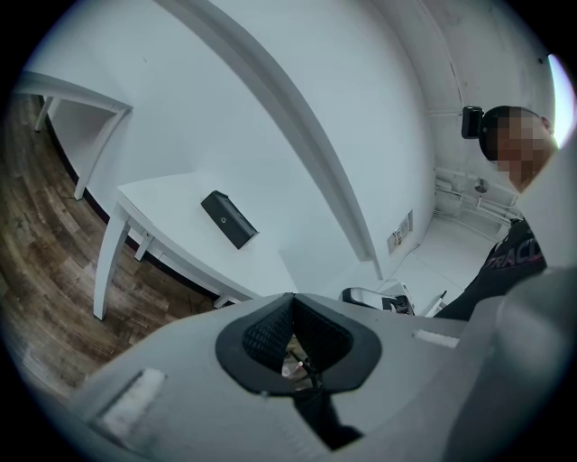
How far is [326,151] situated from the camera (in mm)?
789

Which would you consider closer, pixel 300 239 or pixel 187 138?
pixel 187 138

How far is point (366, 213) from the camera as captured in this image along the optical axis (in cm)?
103.6

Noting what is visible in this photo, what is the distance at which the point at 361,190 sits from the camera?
92.7 cm

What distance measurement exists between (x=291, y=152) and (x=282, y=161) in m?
0.085

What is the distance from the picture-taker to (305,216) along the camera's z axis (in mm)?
1034

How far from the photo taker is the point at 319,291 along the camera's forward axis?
59.96 inches

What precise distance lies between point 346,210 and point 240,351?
125.9 centimetres

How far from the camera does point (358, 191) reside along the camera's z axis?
91.9cm

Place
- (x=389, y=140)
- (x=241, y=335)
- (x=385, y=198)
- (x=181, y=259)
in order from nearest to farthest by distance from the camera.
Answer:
(x=241, y=335) → (x=181, y=259) → (x=389, y=140) → (x=385, y=198)

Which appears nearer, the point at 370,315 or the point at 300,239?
the point at 370,315

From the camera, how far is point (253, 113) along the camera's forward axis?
2.096 feet

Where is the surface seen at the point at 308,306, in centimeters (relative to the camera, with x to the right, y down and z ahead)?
(1.3, 5.3, 8.6)

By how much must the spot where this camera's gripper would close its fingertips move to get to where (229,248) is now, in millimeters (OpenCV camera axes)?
(-220, 15, 344)

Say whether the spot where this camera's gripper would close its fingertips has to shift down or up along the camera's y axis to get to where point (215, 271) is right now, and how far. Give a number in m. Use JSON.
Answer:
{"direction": "down", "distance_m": 0.054}

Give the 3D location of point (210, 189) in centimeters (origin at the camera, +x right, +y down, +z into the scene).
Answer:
(-46.8, -23.9, 72.2)

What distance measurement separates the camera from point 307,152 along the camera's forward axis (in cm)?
84.4

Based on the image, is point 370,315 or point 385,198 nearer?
point 370,315

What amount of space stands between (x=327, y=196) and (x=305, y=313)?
1.040 m

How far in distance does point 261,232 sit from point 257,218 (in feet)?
0.354

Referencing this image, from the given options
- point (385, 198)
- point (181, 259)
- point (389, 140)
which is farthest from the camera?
point (385, 198)

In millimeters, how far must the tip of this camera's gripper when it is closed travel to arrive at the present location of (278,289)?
477

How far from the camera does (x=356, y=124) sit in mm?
715

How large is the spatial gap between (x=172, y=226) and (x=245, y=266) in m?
0.267

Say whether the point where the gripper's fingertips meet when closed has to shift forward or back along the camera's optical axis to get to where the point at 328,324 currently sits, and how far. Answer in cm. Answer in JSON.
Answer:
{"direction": "back", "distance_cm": 4.2}

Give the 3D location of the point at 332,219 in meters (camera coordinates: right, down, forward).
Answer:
(0.369, -0.084, 1.144)

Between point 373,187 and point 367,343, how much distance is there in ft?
3.901
